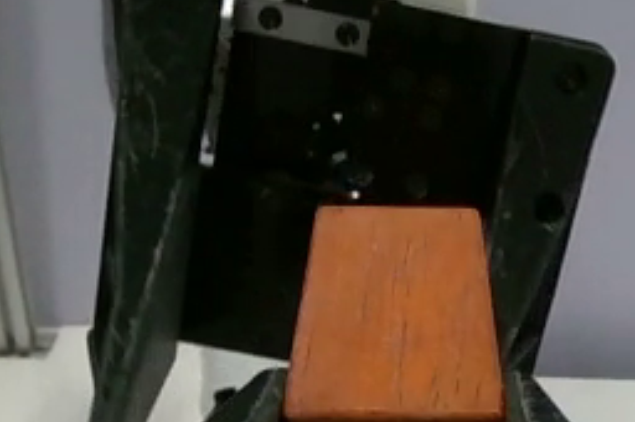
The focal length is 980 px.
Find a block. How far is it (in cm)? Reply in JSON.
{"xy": [395, 378], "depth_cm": 13.6}
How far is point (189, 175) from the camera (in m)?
0.223
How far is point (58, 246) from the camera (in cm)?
86.9
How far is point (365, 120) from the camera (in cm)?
25.1
